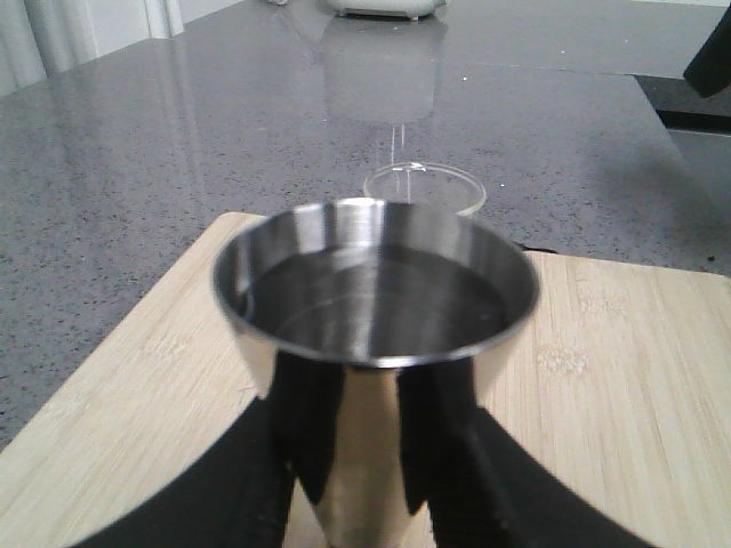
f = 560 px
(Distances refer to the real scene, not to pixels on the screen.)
* **direct distance the spot at pixel (323, 282)–the spot at pixel (258, 104):** 19.2 inches.
* **larger camera distance the spot at pixel (40, 30) or the spot at pixel (520, 409):** The spot at pixel (40, 30).
* **the spot at pixel (323, 282)-to-spot at pixel (258, 104) depth gap:** 17.9 inches.
* **the spot at pixel (672, 160) distance from lens:** 18.1 inches.
* **far object the spot at pixel (499, 65) vs the spot at pixel (32, 428):** The spot at pixel (499, 65).
* **dist the spot at pixel (40, 30) to the spot at pixel (499, 65):** 20.6 inches.
